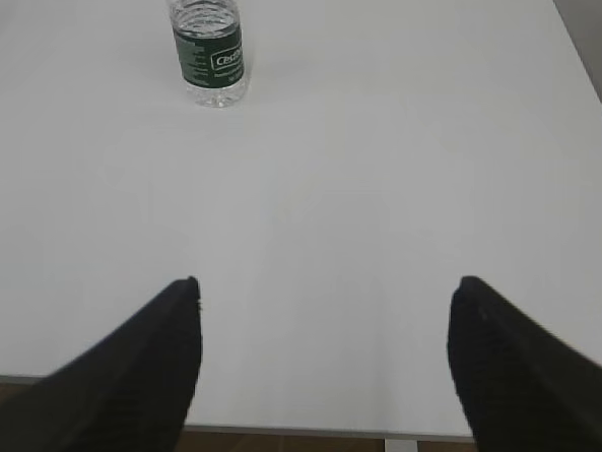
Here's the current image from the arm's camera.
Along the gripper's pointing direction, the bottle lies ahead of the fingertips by fourteen inches.
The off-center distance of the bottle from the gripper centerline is four inches left.
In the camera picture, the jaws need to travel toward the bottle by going up.
